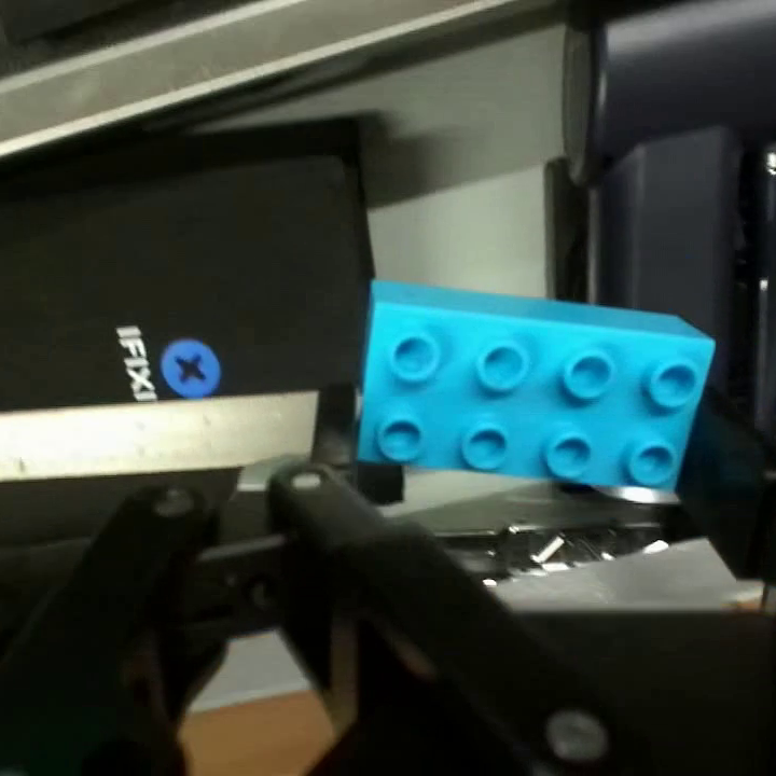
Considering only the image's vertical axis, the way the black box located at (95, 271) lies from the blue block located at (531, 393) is up.
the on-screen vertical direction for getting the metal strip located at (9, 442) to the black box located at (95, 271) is up
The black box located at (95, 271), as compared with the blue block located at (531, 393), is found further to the left in the image.
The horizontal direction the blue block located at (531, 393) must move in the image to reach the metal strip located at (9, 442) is left.
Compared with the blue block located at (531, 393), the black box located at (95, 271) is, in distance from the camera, farther.
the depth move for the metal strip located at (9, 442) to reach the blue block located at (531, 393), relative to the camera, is closer
